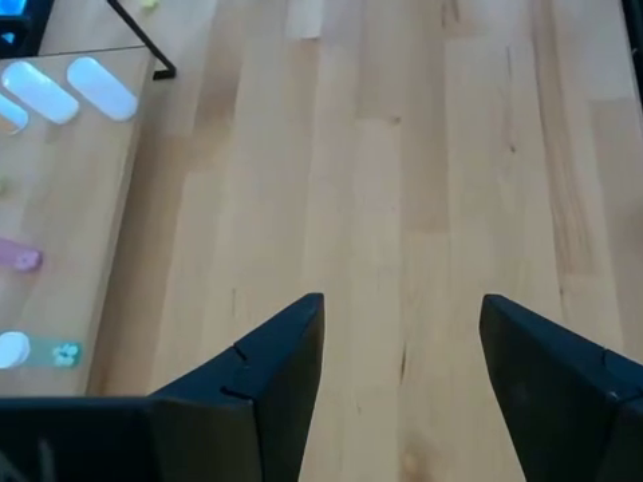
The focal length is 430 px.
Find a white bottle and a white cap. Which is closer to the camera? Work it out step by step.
White bottle: at (35, 89), depth ≈ 41.7 cm
White cap: at (12, 347), depth ≈ 32.1 cm
Compare the depths: 32.1 < 41.7
Answer: white cap
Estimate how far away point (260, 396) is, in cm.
6.2
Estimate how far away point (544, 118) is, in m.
0.434
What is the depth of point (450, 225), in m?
0.413
